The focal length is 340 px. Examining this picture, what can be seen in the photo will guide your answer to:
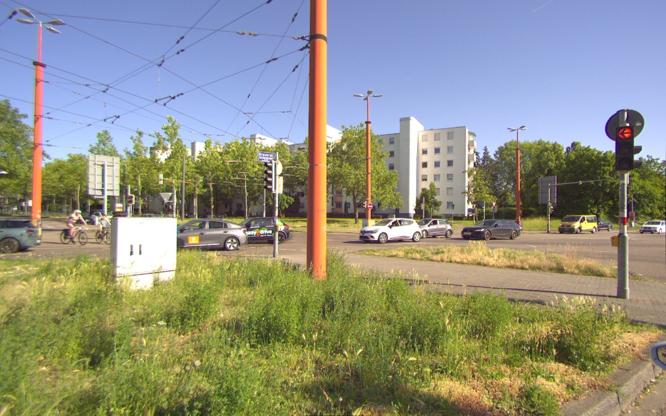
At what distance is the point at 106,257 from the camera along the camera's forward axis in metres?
6.58

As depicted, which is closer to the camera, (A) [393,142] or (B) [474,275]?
(B) [474,275]

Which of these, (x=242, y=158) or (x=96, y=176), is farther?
(x=242, y=158)

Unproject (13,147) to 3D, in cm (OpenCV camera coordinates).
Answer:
(-5585, -1054, 5925)

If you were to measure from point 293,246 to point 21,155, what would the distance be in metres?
67.6

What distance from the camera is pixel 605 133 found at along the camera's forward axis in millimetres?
6831

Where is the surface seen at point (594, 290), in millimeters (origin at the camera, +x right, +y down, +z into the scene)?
(5242, 1556, 6912)

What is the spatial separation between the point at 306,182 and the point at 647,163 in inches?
3467

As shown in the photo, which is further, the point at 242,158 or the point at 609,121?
the point at 242,158

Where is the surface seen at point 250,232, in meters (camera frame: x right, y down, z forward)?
(-4.08, 1.01, 16.33)

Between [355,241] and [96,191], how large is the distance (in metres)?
24.0

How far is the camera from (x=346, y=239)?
21.1 meters

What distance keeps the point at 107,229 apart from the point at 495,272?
356 inches

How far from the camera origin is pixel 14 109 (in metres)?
56.0

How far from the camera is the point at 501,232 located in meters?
24.3

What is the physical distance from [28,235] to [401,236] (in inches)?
719

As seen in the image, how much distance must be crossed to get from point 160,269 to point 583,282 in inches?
363

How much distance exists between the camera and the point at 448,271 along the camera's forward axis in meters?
9.17

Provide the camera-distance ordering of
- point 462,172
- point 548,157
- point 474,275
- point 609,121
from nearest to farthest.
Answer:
point 609,121 → point 474,275 → point 462,172 → point 548,157

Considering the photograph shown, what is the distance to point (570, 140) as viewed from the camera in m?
77.2

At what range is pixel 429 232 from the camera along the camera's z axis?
85.0 feet

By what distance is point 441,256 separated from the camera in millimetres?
11945

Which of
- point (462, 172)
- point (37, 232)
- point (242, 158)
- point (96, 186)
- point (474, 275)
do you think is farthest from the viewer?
point (462, 172)
